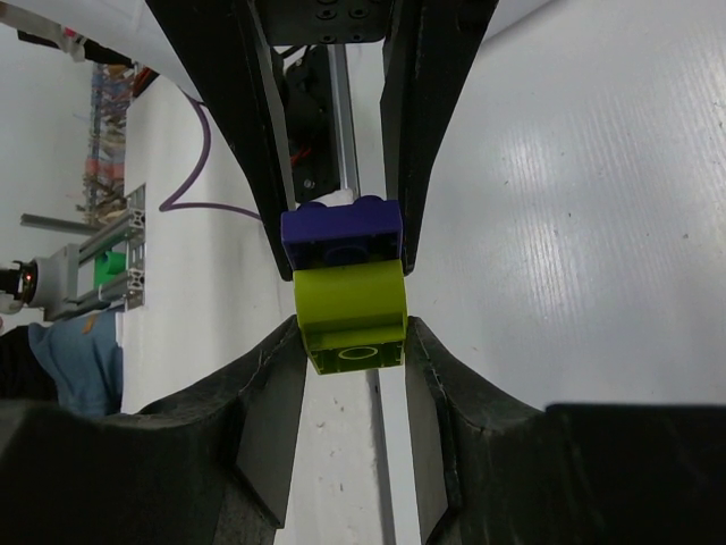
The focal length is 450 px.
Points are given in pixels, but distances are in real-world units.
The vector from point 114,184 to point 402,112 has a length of 217.2 centimeters.
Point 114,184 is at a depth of 193.5 centimeters.
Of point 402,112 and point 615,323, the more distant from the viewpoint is point 615,323.
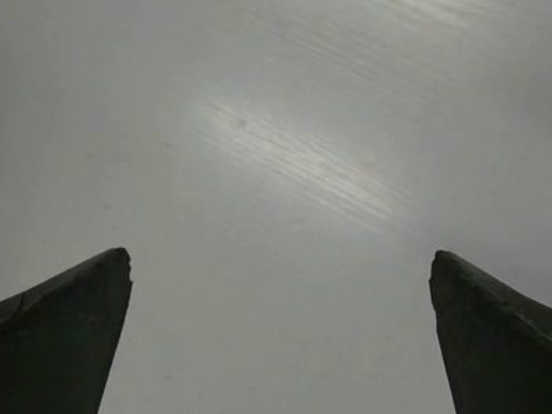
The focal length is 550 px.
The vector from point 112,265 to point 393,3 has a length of 20.9 centimeters.
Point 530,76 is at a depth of 25.1 centimeters.
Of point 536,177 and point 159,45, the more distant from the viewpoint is point 159,45.
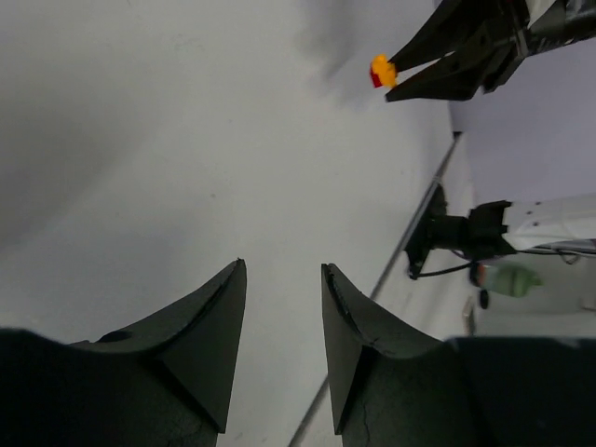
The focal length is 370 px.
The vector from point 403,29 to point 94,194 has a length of 51.4 centimeters.
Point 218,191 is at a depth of 29.3 centimeters.
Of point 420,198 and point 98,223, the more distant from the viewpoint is point 420,198.
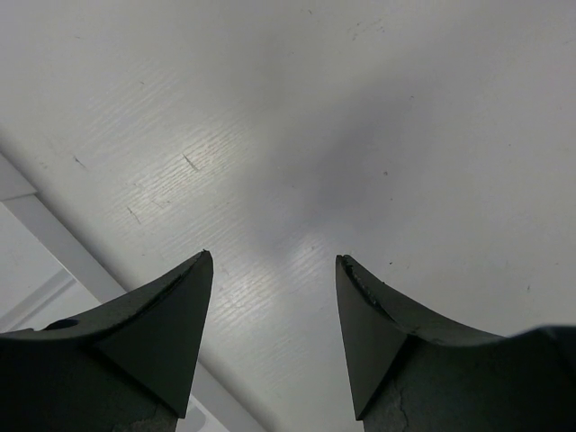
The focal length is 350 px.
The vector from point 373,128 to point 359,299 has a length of 21.5 centimeters.
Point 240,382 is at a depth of 32.5 centimeters.
